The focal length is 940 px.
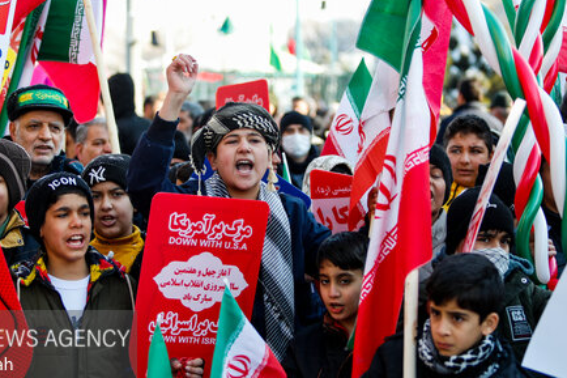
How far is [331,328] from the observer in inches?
152

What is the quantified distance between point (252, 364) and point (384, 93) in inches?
52.6

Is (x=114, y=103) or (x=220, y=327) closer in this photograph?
(x=220, y=327)

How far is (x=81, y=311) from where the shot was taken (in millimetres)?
3891

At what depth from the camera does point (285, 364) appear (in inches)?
154

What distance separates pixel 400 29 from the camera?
13.2ft

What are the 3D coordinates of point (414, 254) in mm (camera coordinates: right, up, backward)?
(480, -239, -3458)

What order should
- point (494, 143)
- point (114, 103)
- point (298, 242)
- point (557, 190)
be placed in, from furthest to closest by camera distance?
point (114, 103)
point (494, 143)
point (298, 242)
point (557, 190)

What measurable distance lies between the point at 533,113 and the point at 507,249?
2.36ft

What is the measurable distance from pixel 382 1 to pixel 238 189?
103 cm

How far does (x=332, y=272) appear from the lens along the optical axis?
388cm

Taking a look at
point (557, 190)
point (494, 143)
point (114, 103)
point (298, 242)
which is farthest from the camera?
point (114, 103)

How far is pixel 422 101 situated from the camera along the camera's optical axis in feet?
12.0

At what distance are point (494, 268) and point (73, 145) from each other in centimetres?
527

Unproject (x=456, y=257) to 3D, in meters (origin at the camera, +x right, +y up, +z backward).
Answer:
(0.59, -0.23, -3.23)

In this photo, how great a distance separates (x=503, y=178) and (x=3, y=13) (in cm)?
268

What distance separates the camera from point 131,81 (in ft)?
25.3

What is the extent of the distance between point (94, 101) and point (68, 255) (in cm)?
251

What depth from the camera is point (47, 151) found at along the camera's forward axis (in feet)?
18.4

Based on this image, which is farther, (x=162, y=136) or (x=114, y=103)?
(x=114, y=103)

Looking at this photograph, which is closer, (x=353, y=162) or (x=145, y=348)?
(x=145, y=348)

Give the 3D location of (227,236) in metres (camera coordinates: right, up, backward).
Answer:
(-0.23, -0.19, -3.88)

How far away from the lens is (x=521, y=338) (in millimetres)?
3532
